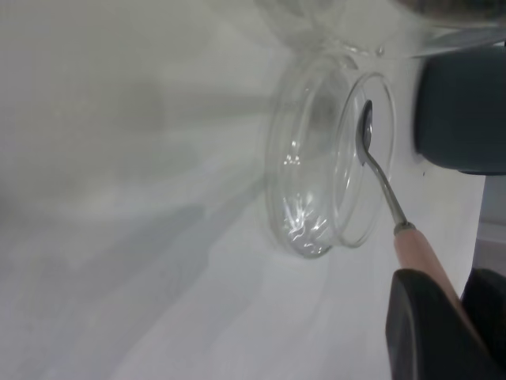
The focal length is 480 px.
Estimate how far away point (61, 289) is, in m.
0.114
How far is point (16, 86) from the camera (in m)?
0.097
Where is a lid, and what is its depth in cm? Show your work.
Pixel: (324, 198)
Edge pixels: (314, 255), (343, 55)
Size in the image = sqrt((343 - 314)^2 + (255 - 55)^2) = 202 px
Real size: about 9.9 cm
Distance from the camera = focal length * real size / size in the image = 480 * 9.9 / 202 = 23.5 cm
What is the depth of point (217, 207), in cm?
16.3
